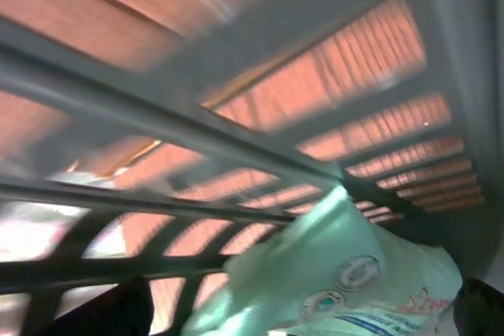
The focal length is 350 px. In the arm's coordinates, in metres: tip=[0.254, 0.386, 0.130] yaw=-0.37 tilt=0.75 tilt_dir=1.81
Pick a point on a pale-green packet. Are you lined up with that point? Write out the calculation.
Pale-green packet: pixel (352, 285)
Spot straight below the gripper: (305, 293)
Gap right in the image ~ 0.011 m
Gap up in the image ~ 0.002 m
Image right, in the arm's axes = (cos(yaw), sin(yaw)) = (cos(-0.37), sin(-0.37)) = (0.932, -0.362)
Image up, in the arm's axes = (-sin(yaw), cos(yaw)) = (0.362, 0.932)
Move = gap right * image right + gap up * image up = 0.011 * (0.932, -0.362) + 0.002 * (0.362, 0.932) = (0.011, -0.002) m
Goal = tip + move = (0.254, 0.386) + (0.011, -0.002) = (0.265, 0.384) m
Length of the move = sqrt(0.011**2 + (-0.002)**2) = 0.011 m
Lined up (within 0.02 m)? 0.011 < 0.02, so yes
